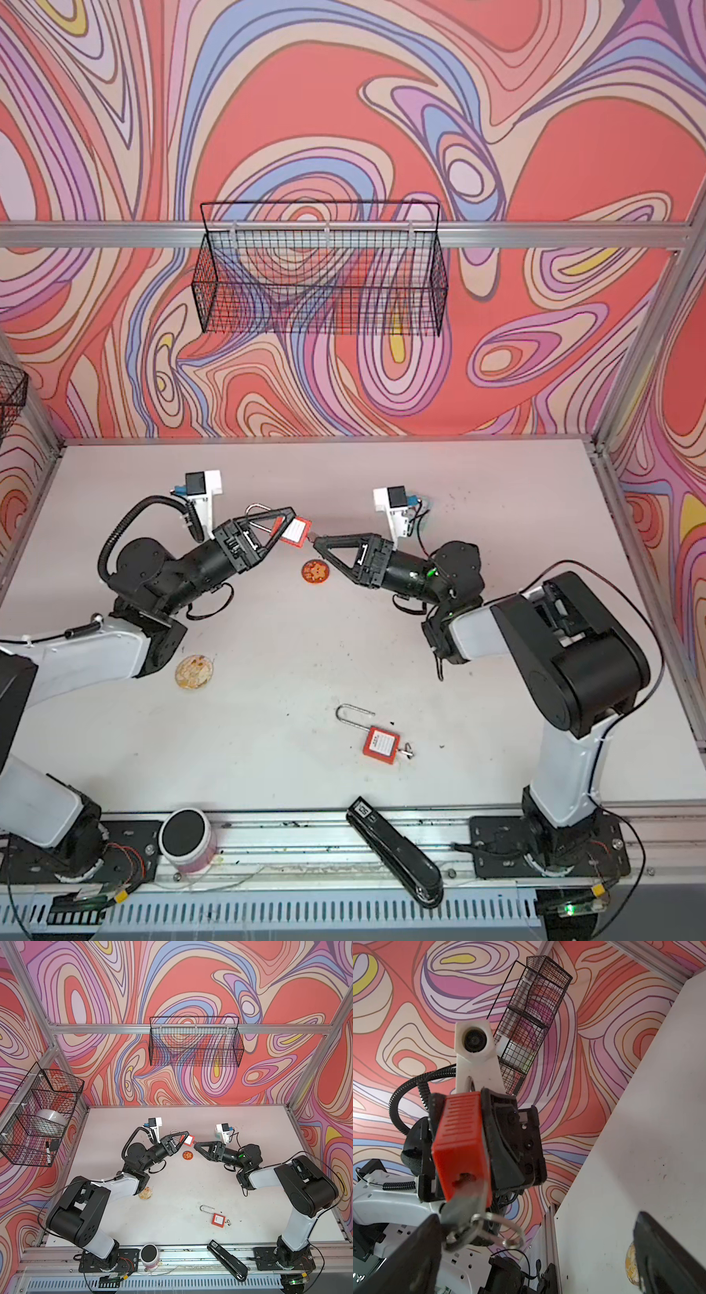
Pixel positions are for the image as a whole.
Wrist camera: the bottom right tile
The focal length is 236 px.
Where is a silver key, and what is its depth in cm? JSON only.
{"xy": [466, 1201], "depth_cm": 10.1}
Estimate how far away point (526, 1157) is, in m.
0.187
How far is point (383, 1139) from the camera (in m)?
0.738
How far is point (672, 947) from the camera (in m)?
0.602
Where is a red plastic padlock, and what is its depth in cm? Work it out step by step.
Pixel: (460, 1143)
Edges: (432, 1155), (485, 1149)
Size in the image = √((485 − 432)² + (1155 − 1149)²) = 53 px
Physical size ≈ 2.1 cm
Distance = focal length × physical size / size in the image = 236 × 2.1 / 53 = 9.4 cm
